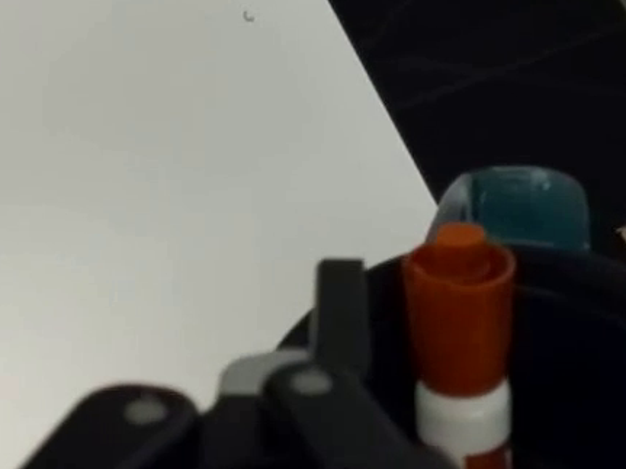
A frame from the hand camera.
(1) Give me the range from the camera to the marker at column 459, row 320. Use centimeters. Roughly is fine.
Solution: 18cm
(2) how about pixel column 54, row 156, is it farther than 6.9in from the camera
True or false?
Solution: true
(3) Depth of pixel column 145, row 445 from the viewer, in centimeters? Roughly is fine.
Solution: 11cm
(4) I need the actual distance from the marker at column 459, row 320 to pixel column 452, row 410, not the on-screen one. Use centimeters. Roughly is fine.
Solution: 2cm
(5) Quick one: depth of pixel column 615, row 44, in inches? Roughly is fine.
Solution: 51in
